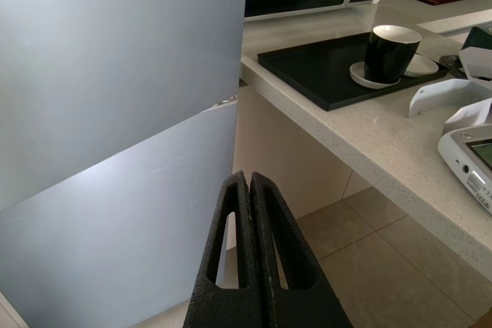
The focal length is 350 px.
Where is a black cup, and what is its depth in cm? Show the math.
Pixel: (392, 43)
Edge pixels: (382, 83), (398, 25)
Size in pixels = √((398 − 382)² + (83 − 25)²) = 60 px
Physical size ≈ 11.9 cm
Distance = focal length × physical size / size in pixels = 350 × 11.9 / 60 = 69.4 cm
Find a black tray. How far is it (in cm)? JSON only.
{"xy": [311, 65], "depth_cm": 76.6}
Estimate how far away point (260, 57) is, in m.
0.755
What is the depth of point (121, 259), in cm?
91.9
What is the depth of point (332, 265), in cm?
140.3
